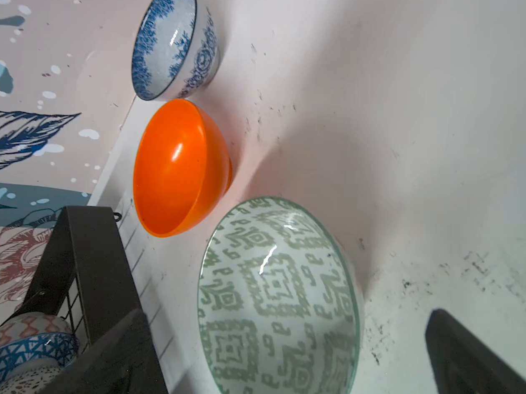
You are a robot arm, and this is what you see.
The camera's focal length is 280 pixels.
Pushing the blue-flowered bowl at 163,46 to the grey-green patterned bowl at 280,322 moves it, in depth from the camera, closer
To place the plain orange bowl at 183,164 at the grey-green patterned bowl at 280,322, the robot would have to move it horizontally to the right in the image.
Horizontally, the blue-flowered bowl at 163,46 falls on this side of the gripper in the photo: left
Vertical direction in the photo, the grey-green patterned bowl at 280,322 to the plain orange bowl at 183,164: up.
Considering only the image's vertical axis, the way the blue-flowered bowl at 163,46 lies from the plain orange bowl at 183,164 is up.
